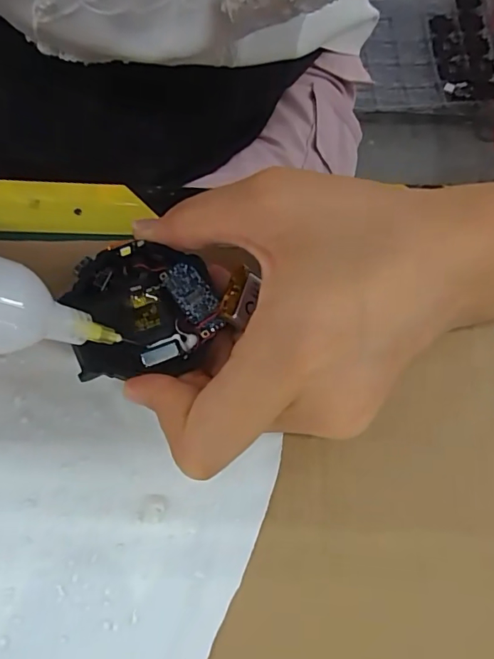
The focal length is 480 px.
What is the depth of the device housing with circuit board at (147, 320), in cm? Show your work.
Edges: (57, 301), (257, 301)
Actual span ≈ 6.8 cm
Span in pixels = 257 - 57 = 200 px
Depth = focal length × actual span / span in pixels = 480 × 6.8 / 200 = 16.3 cm
